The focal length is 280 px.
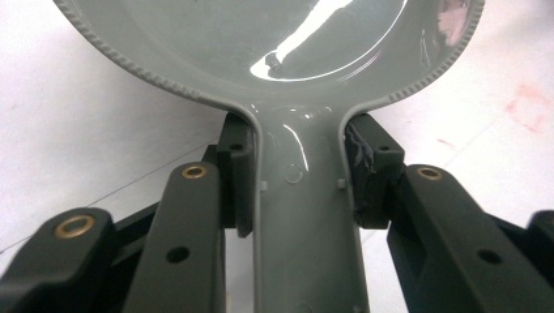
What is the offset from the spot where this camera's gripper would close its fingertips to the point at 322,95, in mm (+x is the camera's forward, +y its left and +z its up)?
(1, -12, 19)

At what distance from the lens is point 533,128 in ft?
0.698

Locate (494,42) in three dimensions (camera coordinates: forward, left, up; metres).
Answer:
(0.253, -0.195, 0.103)

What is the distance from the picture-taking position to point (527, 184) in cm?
18.8

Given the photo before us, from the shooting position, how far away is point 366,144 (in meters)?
0.081

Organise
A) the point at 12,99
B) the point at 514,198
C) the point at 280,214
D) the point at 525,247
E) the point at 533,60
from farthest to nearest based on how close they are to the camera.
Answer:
the point at 533,60 > the point at 514,198 > the point at 12,99 > the point at 280,214 > the point at 525,247

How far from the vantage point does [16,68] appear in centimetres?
15.3

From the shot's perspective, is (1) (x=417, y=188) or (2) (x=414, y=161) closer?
(1) (x=417, y=188)

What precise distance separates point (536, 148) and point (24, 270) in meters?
0.280

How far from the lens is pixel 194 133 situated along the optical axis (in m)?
0.158

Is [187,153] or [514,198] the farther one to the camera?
[514,198]

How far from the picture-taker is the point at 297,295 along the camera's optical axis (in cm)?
7.7

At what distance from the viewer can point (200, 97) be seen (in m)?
0.089

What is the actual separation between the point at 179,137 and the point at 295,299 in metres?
0.109

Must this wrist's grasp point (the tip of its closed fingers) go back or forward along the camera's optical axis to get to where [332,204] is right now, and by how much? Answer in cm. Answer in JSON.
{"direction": "back", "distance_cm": 2.1}

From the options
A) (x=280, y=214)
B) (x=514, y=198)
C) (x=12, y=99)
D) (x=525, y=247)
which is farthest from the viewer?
(x=514, y=198)

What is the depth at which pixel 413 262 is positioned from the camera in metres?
0.069

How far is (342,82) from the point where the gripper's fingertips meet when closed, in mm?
34

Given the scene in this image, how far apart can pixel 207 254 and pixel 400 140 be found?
165 millimetres

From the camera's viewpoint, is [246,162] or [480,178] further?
[480,178]

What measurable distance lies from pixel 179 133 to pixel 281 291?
4.25 inches

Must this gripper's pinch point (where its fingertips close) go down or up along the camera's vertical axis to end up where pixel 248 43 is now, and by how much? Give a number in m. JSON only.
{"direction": "up", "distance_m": 0.041}

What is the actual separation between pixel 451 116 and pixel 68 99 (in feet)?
0.796

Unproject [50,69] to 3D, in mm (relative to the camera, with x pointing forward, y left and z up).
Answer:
(157, 127, 49)

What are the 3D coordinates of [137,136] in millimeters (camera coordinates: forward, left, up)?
(150, 74, 11)

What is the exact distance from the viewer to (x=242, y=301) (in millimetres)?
126

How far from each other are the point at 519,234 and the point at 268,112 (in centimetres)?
7.7
